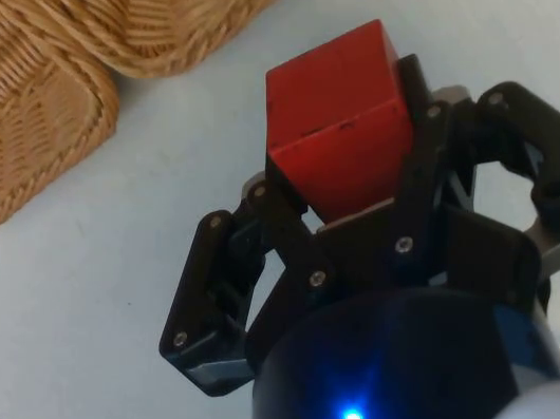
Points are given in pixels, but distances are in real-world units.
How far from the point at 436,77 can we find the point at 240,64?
0.123m

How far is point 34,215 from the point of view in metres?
0.476

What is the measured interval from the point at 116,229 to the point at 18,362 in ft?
0.708

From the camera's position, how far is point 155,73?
1.041 feet

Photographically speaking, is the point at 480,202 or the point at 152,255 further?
the point at 152,255

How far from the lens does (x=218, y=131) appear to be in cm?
42.7

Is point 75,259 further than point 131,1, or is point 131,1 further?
point 75,259

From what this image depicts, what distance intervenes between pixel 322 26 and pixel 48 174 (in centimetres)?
17.8

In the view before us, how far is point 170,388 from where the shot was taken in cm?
65.3

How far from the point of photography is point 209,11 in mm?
305

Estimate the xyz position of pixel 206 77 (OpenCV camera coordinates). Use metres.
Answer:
(-0.045, -0.082, 0.397)

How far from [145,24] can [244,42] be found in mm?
76

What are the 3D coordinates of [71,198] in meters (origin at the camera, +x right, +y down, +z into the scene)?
(-0.151, -0.008, 0.465)

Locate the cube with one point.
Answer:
(339, 128)

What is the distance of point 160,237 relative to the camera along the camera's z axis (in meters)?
0.497

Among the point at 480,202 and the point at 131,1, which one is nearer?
the point at 131,1

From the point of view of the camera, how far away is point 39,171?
36.2cm

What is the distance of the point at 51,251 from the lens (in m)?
0.504
